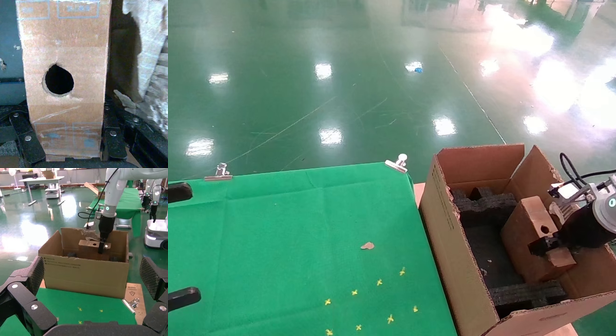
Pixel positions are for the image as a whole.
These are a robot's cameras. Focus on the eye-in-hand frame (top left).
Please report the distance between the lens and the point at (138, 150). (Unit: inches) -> Estimated at 4.0in.
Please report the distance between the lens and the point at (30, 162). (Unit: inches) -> Estimated at 2.7in.
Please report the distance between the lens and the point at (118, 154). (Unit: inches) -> Estimated at 3.2in.
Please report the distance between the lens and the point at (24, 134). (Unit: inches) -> Estimated at 3.4in.
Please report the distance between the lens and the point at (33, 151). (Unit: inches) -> Estimated at 3.0in.
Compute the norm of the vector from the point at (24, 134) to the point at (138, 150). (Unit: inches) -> I'd say 2.8in.
